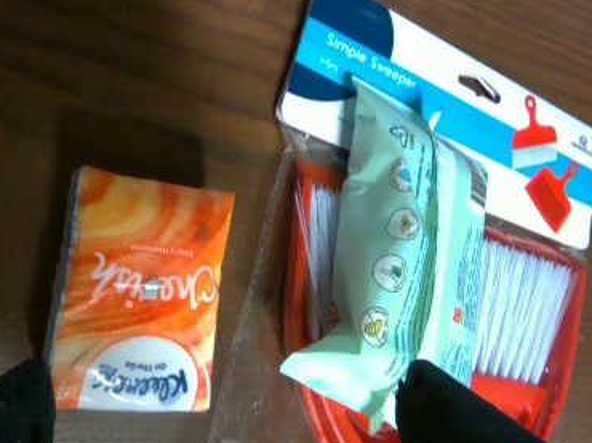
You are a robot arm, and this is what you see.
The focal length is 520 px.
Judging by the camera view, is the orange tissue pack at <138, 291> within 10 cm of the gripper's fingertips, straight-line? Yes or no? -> yes
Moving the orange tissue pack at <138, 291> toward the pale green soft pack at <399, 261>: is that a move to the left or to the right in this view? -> right
